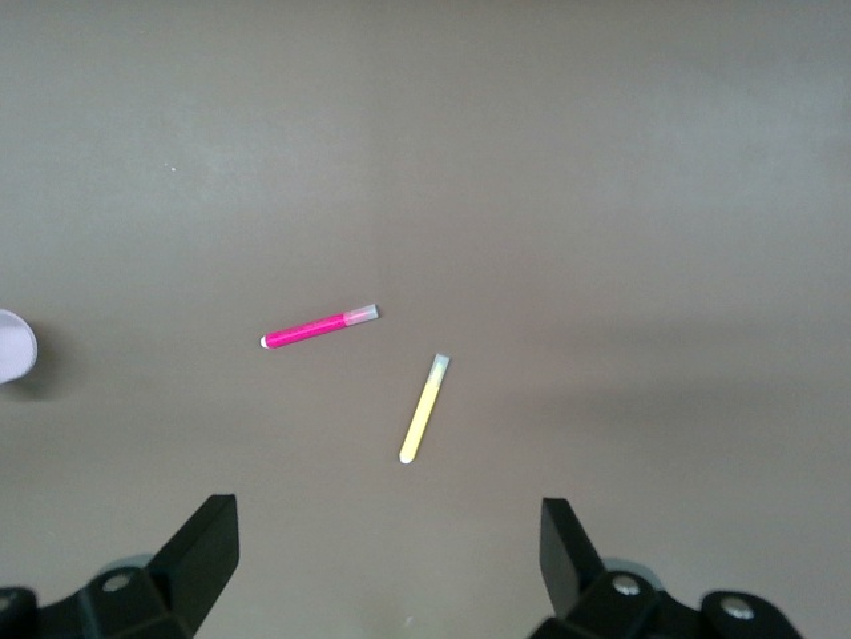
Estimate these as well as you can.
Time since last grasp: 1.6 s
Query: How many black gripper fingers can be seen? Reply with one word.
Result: Two
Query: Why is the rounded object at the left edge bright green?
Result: It isn't green; it is whitish.
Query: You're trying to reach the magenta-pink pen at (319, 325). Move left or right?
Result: The magenta-pink pen at (319, 325)? left.
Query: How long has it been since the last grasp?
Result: 1.6 seconds
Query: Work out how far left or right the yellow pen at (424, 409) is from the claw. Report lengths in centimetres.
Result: For the yellow pen at (424, 409): 1.0cm right.
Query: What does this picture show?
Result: A pink pen and a yellow pen lie on a plain greyish surface, with a white rounded object at the left edge and two black gripper fingers at the bottom.
